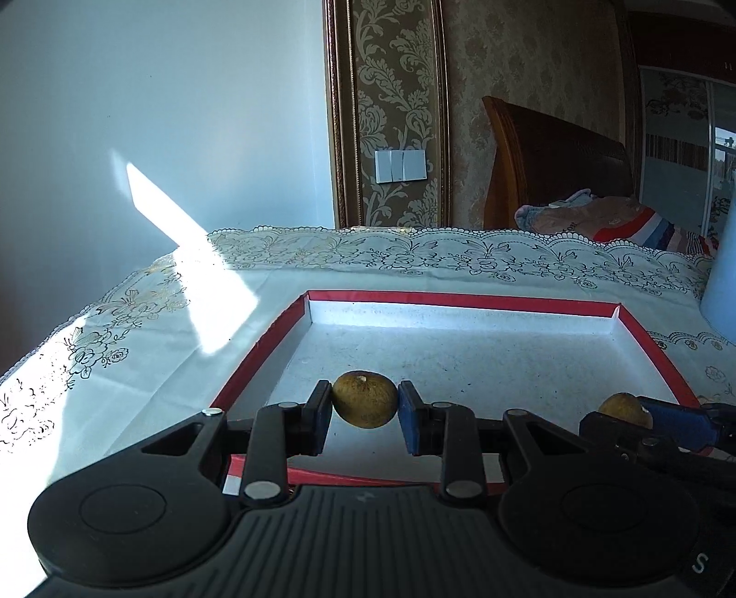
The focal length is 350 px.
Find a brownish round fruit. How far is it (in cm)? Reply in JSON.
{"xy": [364, 397], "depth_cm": 13.9}
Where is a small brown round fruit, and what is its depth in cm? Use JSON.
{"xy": [622, 405], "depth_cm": 11.8}
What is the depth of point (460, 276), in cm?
42.0
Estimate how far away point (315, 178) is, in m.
0.836
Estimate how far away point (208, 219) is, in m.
0.766
